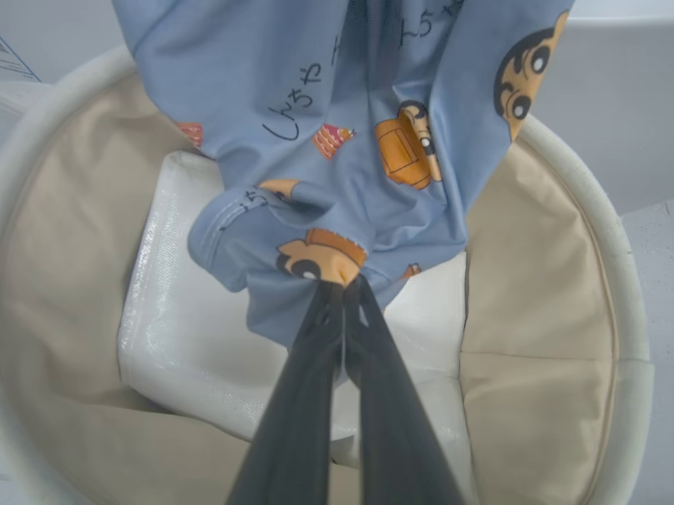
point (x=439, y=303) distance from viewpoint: 261 mm
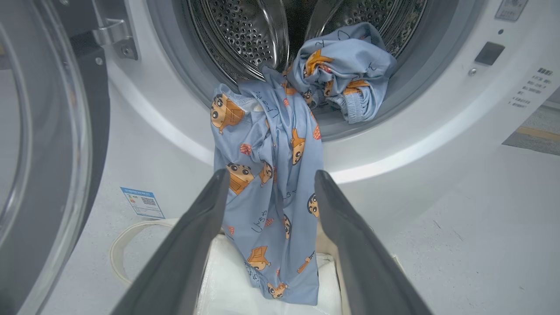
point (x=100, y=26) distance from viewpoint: 205 mm
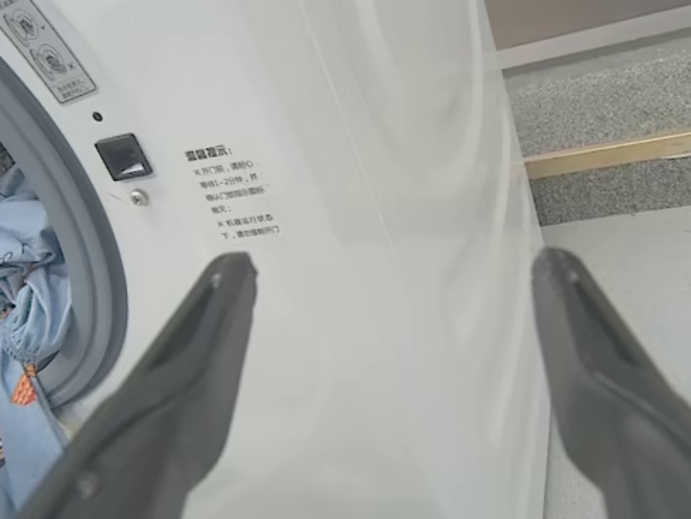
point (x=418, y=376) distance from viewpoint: 392 mm
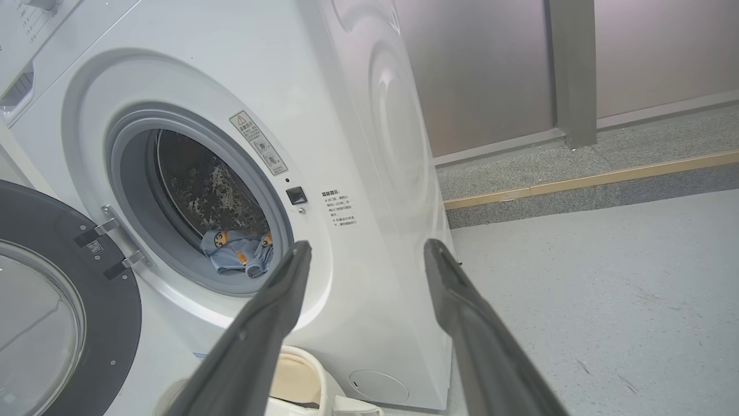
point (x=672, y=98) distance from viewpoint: 947 mm
